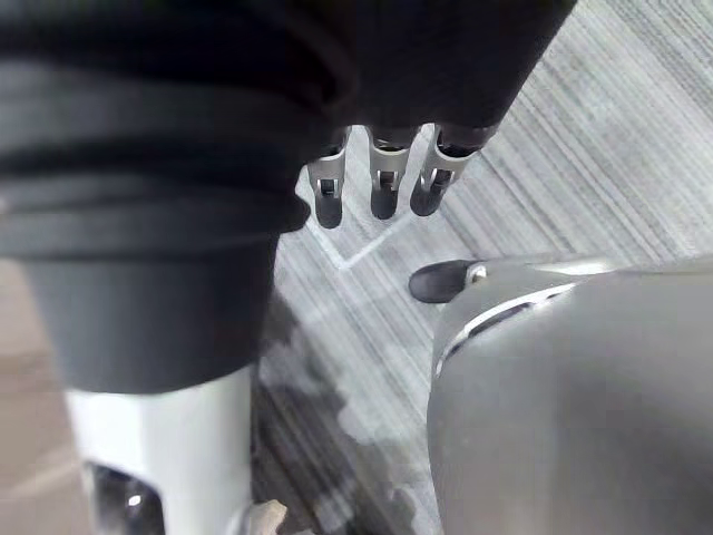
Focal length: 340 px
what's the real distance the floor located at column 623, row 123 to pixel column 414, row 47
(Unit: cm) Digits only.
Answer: 57.4
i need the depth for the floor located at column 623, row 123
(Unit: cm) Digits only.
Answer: 47.8
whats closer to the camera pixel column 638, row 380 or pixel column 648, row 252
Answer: pixel column 638, row 380
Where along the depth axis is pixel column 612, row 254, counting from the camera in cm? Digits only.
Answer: 47.8
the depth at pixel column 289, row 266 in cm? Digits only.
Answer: 61.4
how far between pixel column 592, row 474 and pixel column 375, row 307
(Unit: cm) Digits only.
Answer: 48.5
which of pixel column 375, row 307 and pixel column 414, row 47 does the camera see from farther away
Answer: pixel column 375, row 307
